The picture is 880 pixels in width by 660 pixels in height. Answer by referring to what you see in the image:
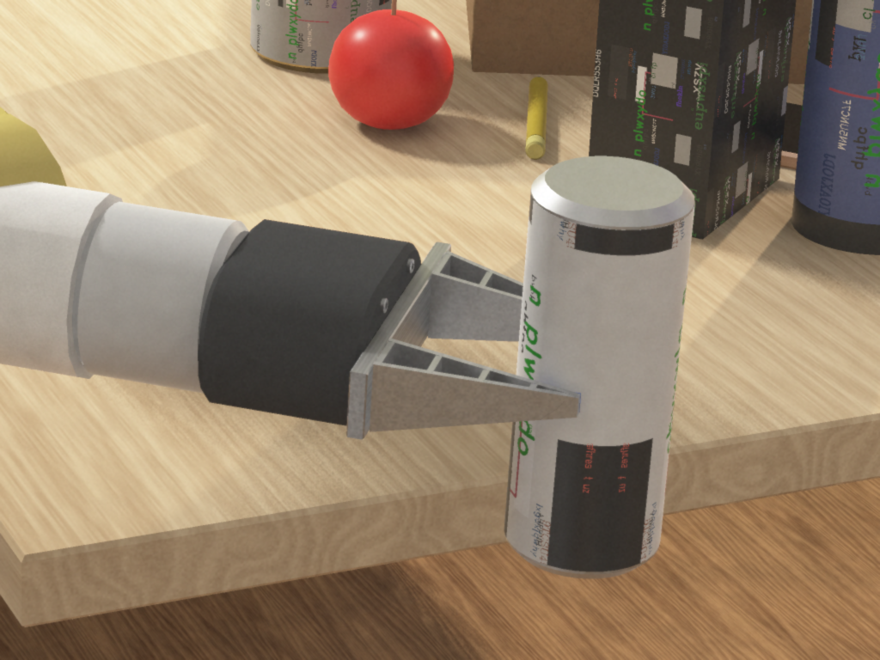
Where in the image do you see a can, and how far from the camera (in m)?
(604, 354), 1.045 m

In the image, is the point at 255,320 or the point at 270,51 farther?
the point at 270,51

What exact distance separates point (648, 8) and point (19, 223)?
0.454m

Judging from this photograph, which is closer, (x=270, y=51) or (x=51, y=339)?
(x=51, y=339)

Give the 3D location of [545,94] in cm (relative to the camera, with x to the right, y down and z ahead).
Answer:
(5.3, -11.8, 163.7)

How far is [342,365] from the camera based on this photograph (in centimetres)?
105.4

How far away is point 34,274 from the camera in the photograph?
1.082 m

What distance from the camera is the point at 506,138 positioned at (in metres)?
1.599

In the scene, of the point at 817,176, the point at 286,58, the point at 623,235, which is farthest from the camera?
the point at 286,58

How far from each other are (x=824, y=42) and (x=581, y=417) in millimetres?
452

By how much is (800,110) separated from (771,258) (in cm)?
18.0

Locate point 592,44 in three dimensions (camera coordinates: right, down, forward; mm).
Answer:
(79, -148, 1683)

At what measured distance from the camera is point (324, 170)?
1.548 metres

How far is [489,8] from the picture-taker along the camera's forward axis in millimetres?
1674

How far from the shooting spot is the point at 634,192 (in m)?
1.041

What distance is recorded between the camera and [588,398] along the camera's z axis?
3.451ft

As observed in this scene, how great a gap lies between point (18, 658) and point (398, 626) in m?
0.301

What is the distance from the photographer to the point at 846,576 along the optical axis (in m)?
2.687
